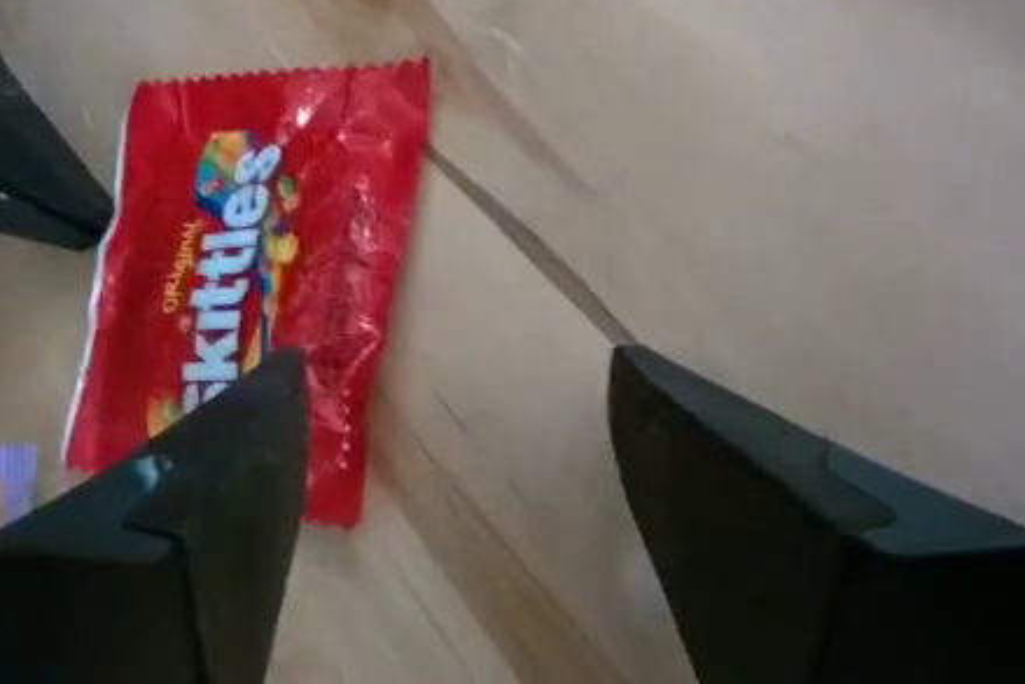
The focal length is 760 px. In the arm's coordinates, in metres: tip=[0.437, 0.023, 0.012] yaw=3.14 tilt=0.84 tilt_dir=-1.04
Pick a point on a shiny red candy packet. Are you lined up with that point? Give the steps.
Shiny red candy packet: at (267, 171)
Where the gripper would land if it went straight down: (514, 401)
Offset right in the image ≈ -0.046 m
Offset up in the image ≈ 0.047 m
Image right, in the arm's axes = (cos(yaw), sin(yaw)) = (cos(3.14), sin(3.14)) = (-1.000, 0.002)
Image up, in the arm's axes = (-sin(yaw), cos(yaw)) = (-0.002, -1.000)
Move = offset right × image right + offset up × image up = -0.046 × (-1.000, 0.002) + 0.047 × (-0.002, -1.000) = (0.046, -0.047) m
Target = tip + move = (0.437, 0.023) + (0.046, -0.047) = (0.483, -0.024) m
Distance to move = √(0.046² + (-0.047)²) = 0.066 m
Lined up (within 0.02 m)? 0.066 ≥ 0.02, so no
